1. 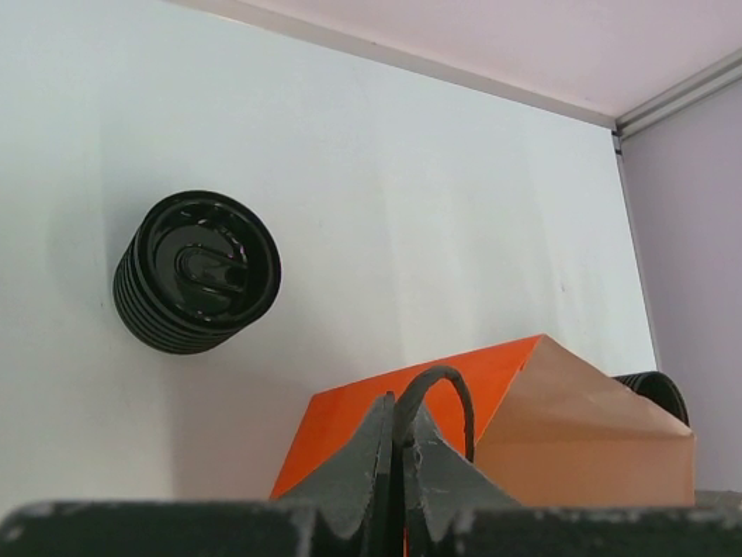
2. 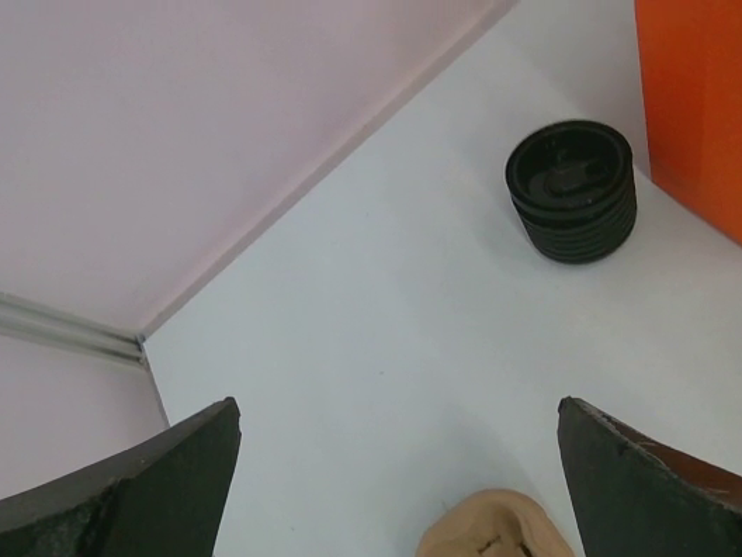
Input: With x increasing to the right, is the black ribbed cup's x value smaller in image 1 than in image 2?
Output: yes
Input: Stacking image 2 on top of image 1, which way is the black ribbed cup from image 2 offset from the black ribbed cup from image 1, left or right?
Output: right
